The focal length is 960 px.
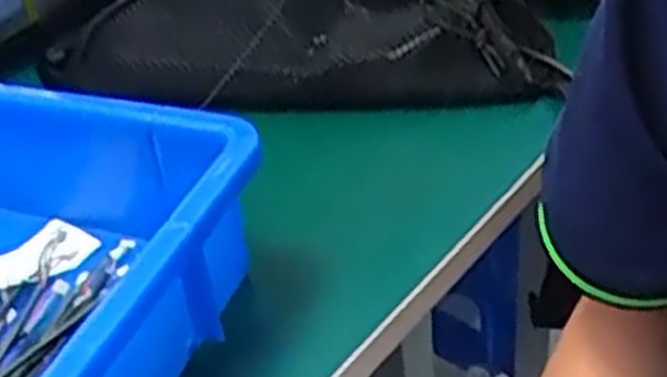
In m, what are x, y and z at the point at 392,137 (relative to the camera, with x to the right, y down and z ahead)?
(0.033, -0.028, 0.529)

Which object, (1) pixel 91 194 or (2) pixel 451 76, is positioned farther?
(2) pixel 451 76

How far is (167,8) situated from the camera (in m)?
0.55

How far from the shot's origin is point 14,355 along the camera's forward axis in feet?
1.28

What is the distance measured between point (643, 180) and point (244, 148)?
0.16 metres

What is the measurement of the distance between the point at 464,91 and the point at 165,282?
24.2 centimetres

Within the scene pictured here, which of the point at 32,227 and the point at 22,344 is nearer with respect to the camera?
the point at 22,344

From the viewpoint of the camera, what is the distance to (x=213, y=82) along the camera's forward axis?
0.54 metres

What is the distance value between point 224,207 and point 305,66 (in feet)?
0.59

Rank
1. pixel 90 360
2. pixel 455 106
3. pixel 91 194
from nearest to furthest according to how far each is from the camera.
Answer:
pixel 90 360 → pixel 91 194 → pixel 455 106

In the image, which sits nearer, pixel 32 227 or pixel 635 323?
pixel 635 323

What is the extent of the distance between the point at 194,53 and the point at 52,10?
0.11m

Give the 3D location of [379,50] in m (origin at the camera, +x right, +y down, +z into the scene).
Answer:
(0.026, -0.077, 0.535)

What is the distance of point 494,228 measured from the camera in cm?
46.5

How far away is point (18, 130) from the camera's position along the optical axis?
1.529 feet

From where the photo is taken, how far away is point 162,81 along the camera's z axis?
21.37 inches

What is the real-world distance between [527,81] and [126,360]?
11.45 inches

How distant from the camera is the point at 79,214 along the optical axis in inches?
18.97

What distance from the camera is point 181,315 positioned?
1.229 feet

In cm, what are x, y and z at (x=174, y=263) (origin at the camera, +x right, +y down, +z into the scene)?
(-5.8, 2.7, 34.8)

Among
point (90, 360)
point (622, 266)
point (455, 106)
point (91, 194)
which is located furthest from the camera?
point (455, 106)

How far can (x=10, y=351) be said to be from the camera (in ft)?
1.29
